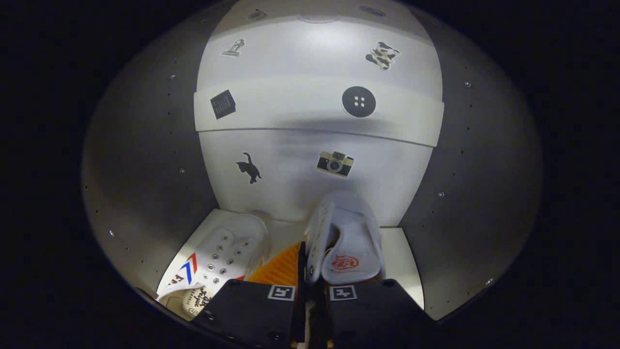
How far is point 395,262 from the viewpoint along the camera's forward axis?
173 mm

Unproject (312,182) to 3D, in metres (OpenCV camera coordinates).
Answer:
(-0.003, 0.003, 0.222)

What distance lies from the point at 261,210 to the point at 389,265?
22.9 cm

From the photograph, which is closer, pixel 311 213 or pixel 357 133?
pixel 357 133

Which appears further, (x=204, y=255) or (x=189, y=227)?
(x=189, y=227)

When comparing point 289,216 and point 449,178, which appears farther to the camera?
point 289,216

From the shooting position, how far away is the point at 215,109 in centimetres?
17.1

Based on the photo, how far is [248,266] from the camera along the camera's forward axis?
5.33 inches

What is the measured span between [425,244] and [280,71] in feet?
1.05

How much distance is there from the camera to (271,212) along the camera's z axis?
261mm

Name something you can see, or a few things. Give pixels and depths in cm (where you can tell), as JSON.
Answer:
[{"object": "open shoe cabinet", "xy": [145, 160]}, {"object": "white back panel", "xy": [290, 179], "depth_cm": 22.2}, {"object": "white shelf", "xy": [290, 109], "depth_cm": 17.0}, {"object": "white shoe", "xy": [349, 242]}]

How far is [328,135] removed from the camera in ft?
0.60

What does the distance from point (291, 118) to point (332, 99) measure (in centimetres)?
5.6

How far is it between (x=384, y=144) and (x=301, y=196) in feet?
0.47

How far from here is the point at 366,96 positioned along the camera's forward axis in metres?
0.15

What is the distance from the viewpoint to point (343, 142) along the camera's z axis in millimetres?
187

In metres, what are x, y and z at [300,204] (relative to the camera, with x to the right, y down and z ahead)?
(-0.021, 0.042, 0.244)

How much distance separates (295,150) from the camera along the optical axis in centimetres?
19.9
